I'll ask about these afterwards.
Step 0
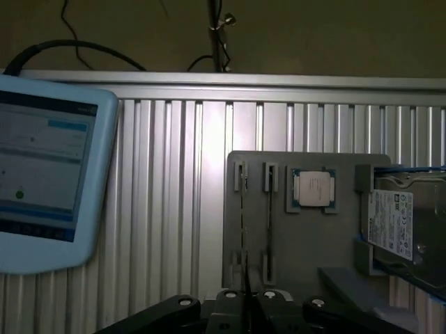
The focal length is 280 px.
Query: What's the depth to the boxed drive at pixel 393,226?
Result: roughly 271 millimetres
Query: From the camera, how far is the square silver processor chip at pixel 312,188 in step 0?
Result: roughly 330 millimetres
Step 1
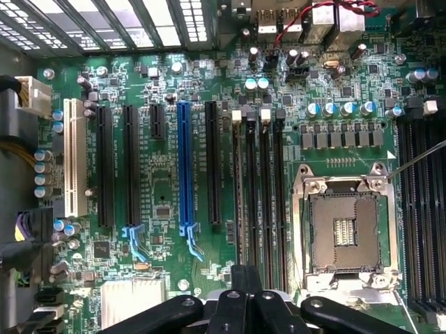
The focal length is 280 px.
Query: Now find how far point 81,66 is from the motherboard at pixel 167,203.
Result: roughly 126 millimetres
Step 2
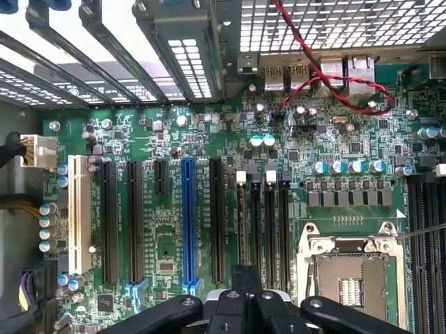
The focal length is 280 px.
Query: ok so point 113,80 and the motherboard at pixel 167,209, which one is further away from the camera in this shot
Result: the motherboard at pixel 167,209
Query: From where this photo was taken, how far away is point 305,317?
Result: roughly 88 millimetres
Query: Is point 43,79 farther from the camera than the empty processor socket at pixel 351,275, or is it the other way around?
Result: the empty processor socket at pixel 351,275
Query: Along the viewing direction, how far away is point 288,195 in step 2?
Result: roughly 204 millimetres
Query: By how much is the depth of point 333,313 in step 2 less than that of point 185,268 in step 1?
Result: 122 millimetres
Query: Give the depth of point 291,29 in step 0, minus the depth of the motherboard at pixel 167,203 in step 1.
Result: 1038 millimetres
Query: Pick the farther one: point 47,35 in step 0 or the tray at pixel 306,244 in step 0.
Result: point 47,35 in step 0
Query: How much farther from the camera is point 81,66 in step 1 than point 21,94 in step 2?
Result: 34 millimetres
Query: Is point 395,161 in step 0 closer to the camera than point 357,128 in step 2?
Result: no
